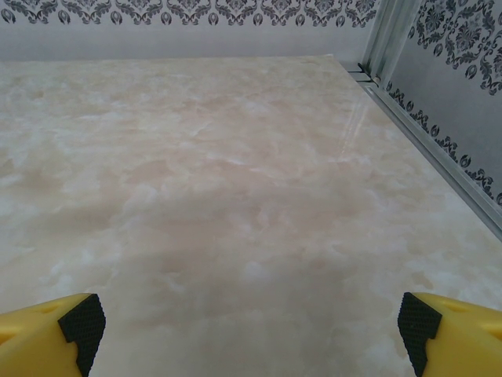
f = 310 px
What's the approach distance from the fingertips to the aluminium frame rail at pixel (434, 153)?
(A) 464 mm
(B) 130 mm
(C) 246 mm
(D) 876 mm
C

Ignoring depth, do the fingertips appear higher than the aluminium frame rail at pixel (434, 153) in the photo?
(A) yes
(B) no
B

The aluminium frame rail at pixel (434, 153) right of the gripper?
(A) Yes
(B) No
A

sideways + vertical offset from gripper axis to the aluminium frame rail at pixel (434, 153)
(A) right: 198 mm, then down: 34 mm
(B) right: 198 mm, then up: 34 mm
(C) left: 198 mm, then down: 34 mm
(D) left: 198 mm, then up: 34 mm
A

